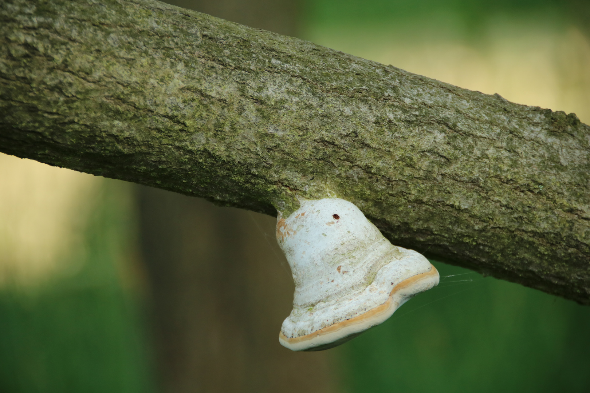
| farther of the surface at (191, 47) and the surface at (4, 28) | the surface at (191, 47) |
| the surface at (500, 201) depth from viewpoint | 258 millimeters |
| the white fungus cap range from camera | 228 millimeters |
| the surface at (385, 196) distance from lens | 253 millimeters |
